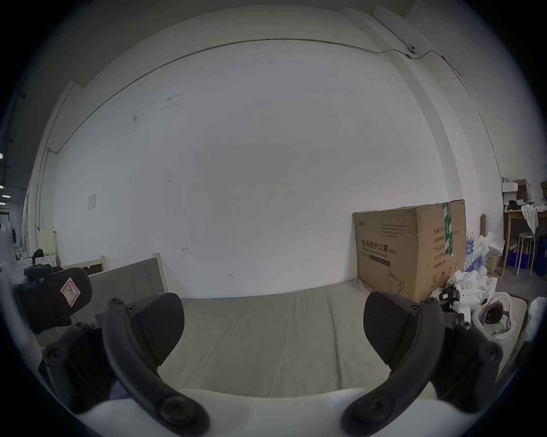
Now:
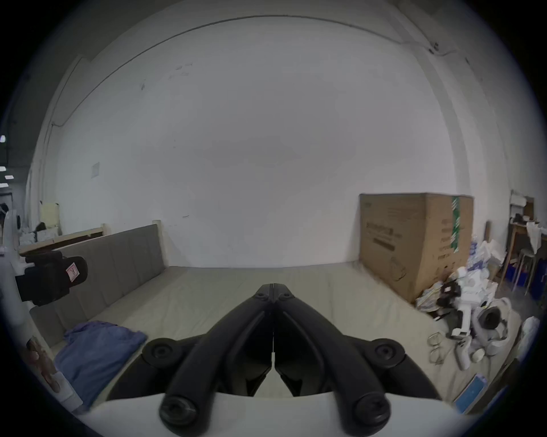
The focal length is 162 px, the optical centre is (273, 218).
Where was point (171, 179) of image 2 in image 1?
[168, 212]
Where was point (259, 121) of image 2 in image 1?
[249, 152]
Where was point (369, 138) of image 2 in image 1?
[356, 158]
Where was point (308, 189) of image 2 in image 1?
[302, 215]
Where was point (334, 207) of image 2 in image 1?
[328, 229]
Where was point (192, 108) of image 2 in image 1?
[184, 141]
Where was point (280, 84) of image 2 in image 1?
[267, 113]
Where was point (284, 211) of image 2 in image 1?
[280, 239]
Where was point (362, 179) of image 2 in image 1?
[353, 199]
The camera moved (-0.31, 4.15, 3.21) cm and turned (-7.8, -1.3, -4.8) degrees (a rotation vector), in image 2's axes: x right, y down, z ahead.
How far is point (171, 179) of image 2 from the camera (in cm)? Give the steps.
In image 1: (168, 212)
Lens distortion: too large to triangulate
Estimated depth ≈ 104.9 cm
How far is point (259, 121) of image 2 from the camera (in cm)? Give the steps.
In image 1: (249, 152)
Lens distortion: too large to triangulate
Estimated depth ≈ 98.7 cm
